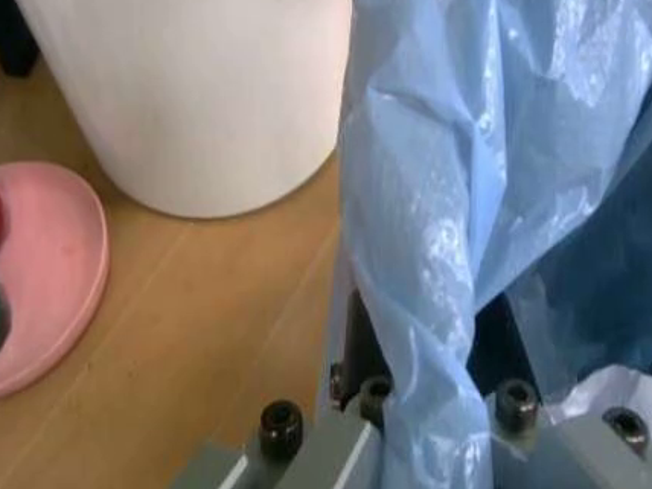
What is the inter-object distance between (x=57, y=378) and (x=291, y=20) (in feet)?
1.138

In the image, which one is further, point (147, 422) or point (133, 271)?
point (133, 271)

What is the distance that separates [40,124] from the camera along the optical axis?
0.658 m

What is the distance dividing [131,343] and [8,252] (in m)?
0.164

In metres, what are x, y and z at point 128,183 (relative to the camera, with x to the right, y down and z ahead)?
(-0.216, -0.050, 0.577)

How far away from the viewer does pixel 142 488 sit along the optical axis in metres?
0.463

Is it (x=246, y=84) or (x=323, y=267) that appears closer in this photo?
(x=246, y=84)

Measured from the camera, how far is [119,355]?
0.520m

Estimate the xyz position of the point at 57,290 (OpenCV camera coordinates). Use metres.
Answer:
(-0.278, 0.037, 0.544)

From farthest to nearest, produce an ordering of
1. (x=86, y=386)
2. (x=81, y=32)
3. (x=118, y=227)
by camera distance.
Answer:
1. (x=118, y=227)
2. (x=86, y=386)
3. (x=81, y=32)

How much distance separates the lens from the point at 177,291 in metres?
0.549

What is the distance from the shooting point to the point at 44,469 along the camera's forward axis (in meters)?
0.474

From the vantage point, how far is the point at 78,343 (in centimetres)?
52.6

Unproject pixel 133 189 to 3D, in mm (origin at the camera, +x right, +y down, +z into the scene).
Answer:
(-212, -45, 579)

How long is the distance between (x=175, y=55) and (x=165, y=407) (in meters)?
0.247

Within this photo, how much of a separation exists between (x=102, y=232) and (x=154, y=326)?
0.317ft

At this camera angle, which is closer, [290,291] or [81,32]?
[81,32]

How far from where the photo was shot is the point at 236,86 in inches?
18.49

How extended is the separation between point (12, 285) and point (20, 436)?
12.6cm

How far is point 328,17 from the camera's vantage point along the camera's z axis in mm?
481

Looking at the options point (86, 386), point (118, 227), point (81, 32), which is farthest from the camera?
point (118, 227)

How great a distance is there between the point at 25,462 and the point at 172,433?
0.132 metres

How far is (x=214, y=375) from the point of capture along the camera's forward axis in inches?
19.94
